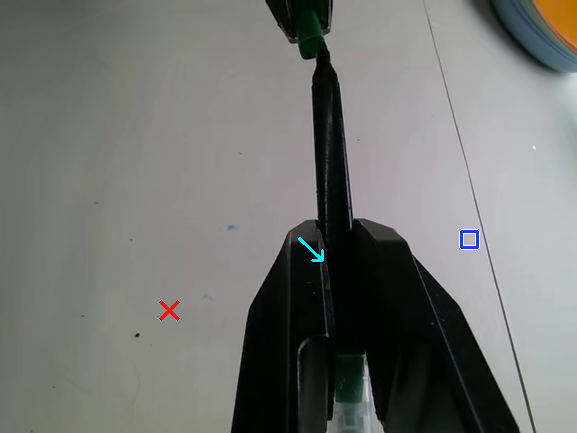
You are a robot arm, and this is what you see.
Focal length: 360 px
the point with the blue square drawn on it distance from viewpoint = 10.9 inches
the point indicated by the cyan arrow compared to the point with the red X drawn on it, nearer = the point indicated by the cyan arrow
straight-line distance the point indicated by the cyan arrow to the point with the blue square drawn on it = 9.7 inches
